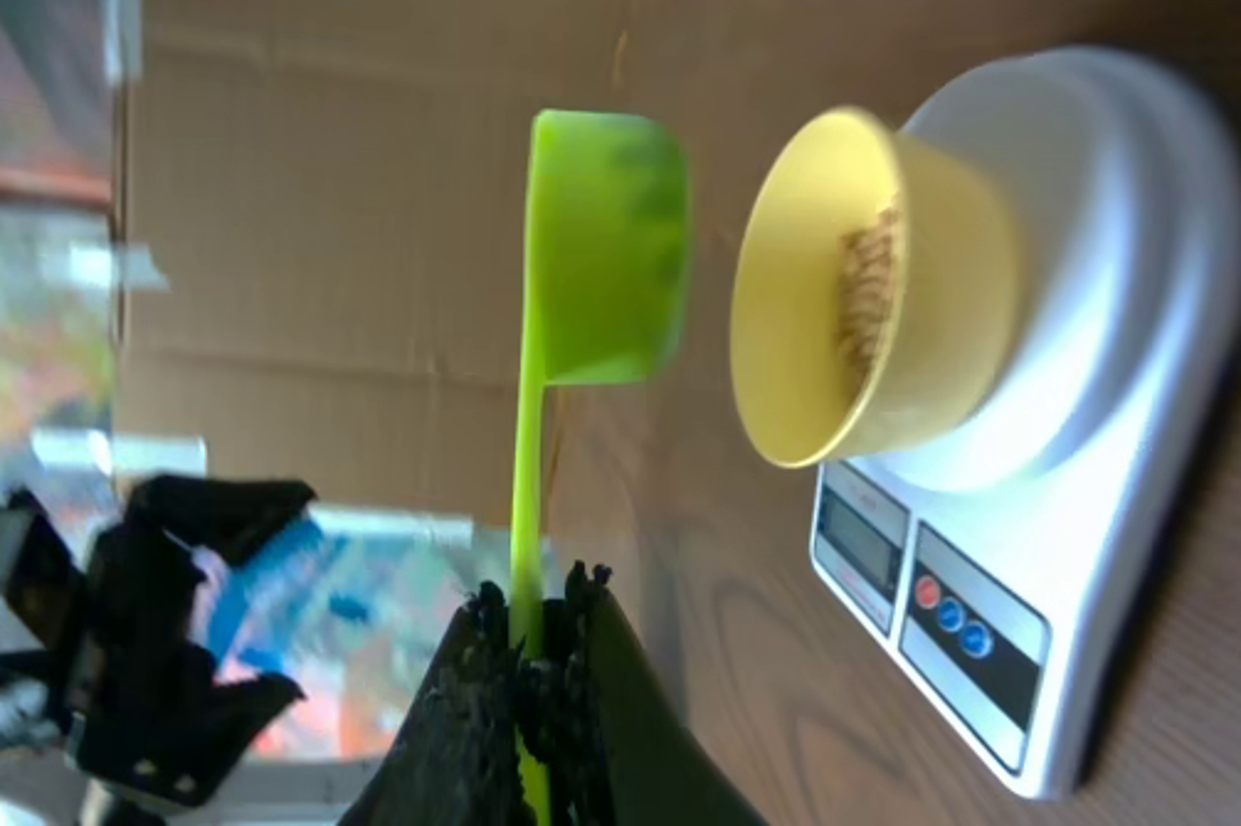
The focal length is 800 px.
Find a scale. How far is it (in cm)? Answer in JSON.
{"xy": [983, 531], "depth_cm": 25.7}
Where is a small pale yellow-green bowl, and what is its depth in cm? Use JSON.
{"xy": [852, 171], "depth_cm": 29.2}
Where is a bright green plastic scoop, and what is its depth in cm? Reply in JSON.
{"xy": [605, 188], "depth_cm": 11.8}
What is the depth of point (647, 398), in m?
0.722
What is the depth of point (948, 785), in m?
0.291
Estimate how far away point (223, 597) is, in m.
1.154
